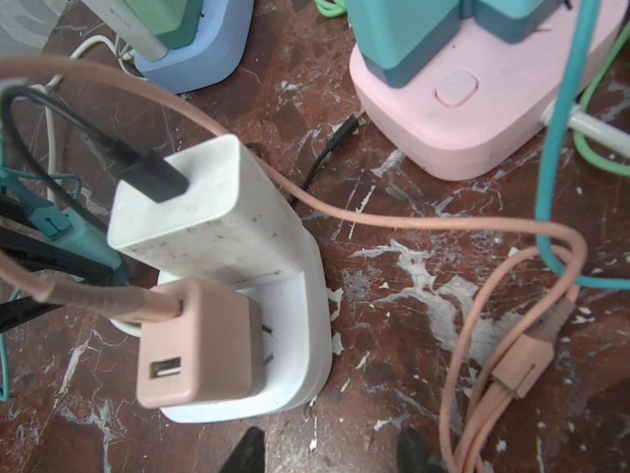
[request] If the centre marker had to be moved to sit on the green plug at pixel (170, 12), should the marker go left or right?
[reply] Left.
[request] When the pink socket block at pixel (468, 108) and the blue socket block at pixel (203, 51) are slid together sideways, which edge of the blue socket block at pixel (203, 51) makes contact, right or left?
[reply] Right.
[request] Would panning the wrist camera slightly right bring the pink plug at pixel (199, 342) nearer the image centre?
[reply] No.
[request] A card covers exactly one half of the image, left or right. Which half must it be if the pink plug at pixel (199, 342) is showing?
[reply] Right.
[request] If this were one lens of a stereo pair, which would show the larger disparity between left and right images: the green plug at pixel (170, 12) or the white charger at pixel (203, 212)?
[reply] The white charger.
[request] After the wrist spins the camera half a turn around its viewing axis, where would the pink socket block at pixel (468, 108) be relative to the blue socket block at pixel (203, 51): right or left?
[reply] Left.
